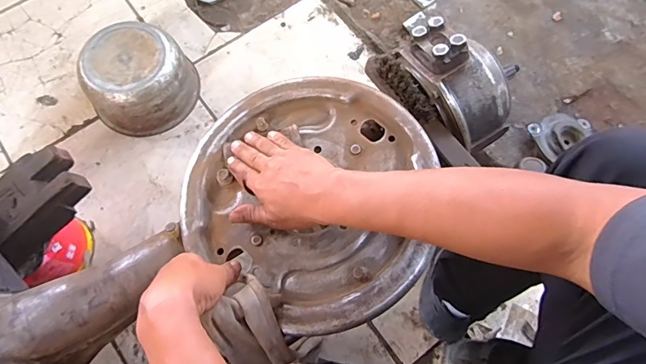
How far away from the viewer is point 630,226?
0.251 m

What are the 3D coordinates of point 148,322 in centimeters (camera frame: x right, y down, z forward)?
(-13.9, 11.2, 32.4)

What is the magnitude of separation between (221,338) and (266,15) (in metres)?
0.830

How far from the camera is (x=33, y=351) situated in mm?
428

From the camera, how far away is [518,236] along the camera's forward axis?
0.302 meters

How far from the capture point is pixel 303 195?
40.4 centimetres

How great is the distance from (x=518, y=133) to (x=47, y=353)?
2.930 ft

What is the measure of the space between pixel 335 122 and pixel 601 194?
0.966 ft

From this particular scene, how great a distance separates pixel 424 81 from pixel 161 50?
1.851 ft

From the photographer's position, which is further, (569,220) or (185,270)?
(185,270)

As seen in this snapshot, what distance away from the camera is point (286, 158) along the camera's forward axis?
17.23 inches

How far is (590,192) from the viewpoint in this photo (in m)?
0.282

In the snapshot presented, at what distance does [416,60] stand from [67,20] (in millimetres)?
899

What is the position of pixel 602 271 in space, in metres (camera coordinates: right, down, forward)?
(0.178, 0.057, 0.260)

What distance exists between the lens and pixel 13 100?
90.5 cm

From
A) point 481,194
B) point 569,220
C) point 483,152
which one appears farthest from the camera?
point 483,152

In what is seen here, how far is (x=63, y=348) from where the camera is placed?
0.449 metres

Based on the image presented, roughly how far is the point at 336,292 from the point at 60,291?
305mm

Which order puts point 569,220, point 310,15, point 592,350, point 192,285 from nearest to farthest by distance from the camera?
point 569,220, point 192,285, point 592,350, point 310,15

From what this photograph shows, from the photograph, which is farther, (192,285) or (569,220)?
(192,285)

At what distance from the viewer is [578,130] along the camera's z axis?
856 mm

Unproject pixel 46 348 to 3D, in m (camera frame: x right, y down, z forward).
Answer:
(-0.295, 0.178, 0.435)

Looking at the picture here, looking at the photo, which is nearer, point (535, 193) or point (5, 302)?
point (535, 193)
